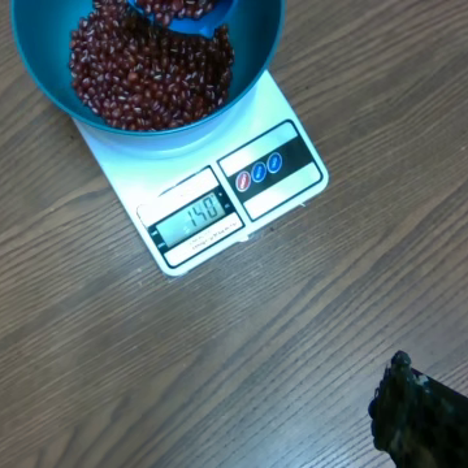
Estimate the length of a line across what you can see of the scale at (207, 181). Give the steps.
Actual size ≈ 15.2 cm
Edges: (123, 203), (289, 107)
Size in pixels = √((289 - 123)² + (203 - 107)²) = 192 px
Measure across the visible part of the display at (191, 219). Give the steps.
Actual size ≈ 5.2 cm
Edges: (163, 237), (220, 203)
Size in pixels = √((220 - 163)² + (237 - 203)²) = 66 px
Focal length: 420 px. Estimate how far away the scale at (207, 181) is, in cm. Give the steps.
Depth = focal length · actual size / size in pixels = 420 · 15.2 / 192 = 33.2 cm
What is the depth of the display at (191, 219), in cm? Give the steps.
Depth = focal length · actual size / size in pixels = 420 · 5.2 / 66 = 33.1 cm
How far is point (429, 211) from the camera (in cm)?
34.7
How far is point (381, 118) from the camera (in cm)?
35.3
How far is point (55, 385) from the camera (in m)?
0.339
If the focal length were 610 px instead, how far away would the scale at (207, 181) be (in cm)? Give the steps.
Depth = focal length · actual size / size in pixels = 610 · 15.2 / 192 = 48.3 cm
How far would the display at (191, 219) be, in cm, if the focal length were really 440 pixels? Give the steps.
Depth = focal length · actual size / size in pixels = 440 · 5.2 / 66 = 34.7 cm
